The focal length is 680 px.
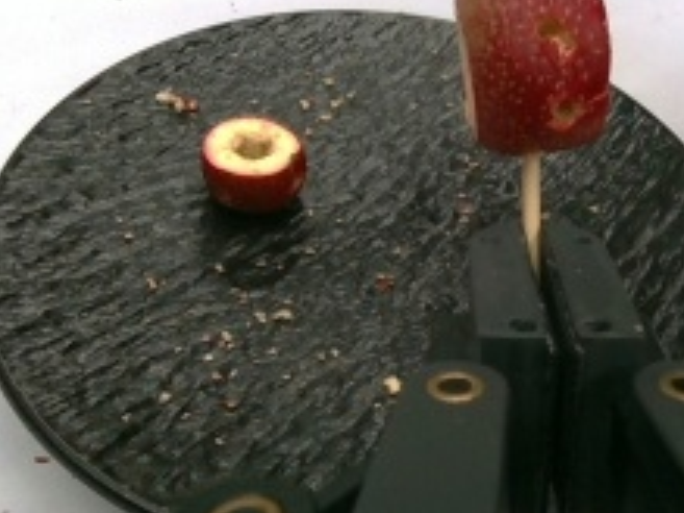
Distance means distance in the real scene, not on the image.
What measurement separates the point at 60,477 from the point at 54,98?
14.6cm

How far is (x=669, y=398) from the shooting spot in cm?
6.4

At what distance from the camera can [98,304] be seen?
175 millimetres

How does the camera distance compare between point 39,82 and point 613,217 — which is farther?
point 39,82

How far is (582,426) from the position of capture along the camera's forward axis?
73 millimetres

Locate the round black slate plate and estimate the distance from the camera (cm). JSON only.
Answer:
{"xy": [107, 336], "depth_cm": 16.8}

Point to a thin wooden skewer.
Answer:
[526,186]

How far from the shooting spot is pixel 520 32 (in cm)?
7.5

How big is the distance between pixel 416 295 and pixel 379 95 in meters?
0.091

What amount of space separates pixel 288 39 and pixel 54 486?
167mm

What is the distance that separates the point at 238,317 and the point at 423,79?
122 millimetres

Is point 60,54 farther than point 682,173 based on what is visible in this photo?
Yes

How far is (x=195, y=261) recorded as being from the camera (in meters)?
0.192

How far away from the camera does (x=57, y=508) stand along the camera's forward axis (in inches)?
6.24

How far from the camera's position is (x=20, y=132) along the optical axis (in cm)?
24.4

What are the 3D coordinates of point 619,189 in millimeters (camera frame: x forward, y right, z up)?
(212, 92, 22)

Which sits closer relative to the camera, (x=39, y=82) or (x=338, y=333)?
(x=338, y=333)

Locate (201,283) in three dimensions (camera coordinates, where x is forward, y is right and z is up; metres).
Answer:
(0.187, -0.036, -0.007)

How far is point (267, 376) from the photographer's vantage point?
0.548ft
